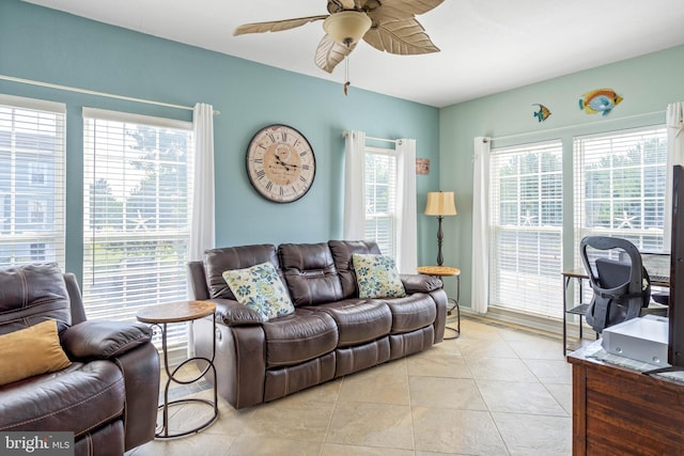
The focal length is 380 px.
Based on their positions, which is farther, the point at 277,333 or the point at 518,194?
the point at 518,194

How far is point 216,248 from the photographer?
10.9 ft

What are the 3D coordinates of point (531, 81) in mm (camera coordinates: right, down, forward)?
(2041, -1575, 4102)

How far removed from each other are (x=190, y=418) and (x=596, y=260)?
9.96ft

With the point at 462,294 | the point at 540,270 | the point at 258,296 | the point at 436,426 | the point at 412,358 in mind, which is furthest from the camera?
the point at 462,294

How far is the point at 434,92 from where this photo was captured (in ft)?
14.7

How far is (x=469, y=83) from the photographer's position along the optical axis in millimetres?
4176

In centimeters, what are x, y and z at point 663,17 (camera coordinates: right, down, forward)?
(230, -151, 274)

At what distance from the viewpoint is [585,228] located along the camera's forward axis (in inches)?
149

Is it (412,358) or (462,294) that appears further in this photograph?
(462,294)

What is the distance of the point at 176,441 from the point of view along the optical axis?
83.9 inches

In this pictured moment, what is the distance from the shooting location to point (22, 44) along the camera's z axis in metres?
2.55

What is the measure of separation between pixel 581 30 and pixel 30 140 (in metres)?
4.06

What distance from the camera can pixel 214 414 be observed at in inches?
93.9

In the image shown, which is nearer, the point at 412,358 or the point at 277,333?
the point at 277,333

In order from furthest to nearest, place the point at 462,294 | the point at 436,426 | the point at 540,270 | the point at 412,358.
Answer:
the point at 462,294 → the point at 540,270 → the point at 412,358 → the point at 436,426

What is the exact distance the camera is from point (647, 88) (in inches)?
133

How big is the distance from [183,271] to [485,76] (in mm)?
3497

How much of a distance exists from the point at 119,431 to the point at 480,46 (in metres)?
3.61

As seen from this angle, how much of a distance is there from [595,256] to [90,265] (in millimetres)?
4419

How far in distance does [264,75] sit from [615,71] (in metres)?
3.29

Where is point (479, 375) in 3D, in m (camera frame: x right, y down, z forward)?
(1.08, 1.16, 2.99)

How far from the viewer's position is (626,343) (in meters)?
1.15
